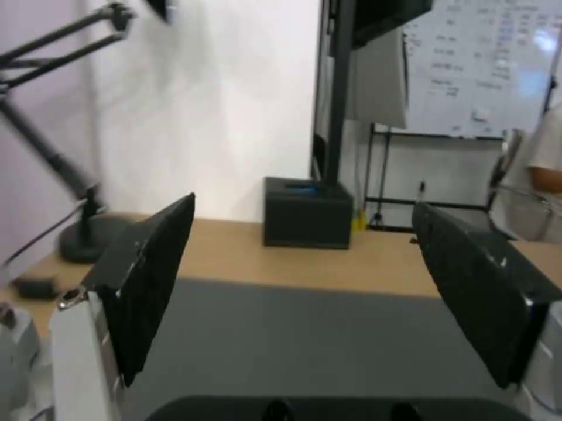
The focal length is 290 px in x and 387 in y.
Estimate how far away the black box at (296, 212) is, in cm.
65.2
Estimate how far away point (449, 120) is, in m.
2.792
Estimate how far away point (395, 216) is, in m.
3.171
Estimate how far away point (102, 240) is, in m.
0.559
